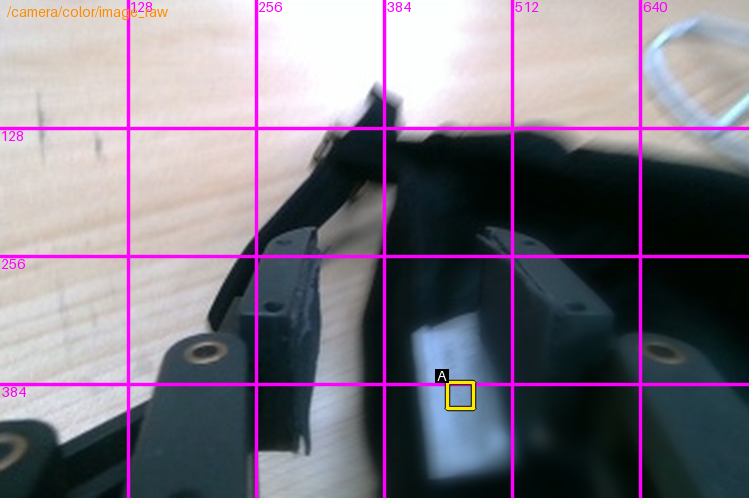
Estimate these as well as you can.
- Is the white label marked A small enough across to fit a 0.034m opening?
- Yes
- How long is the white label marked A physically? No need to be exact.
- Roughly 0.03m at its longest.
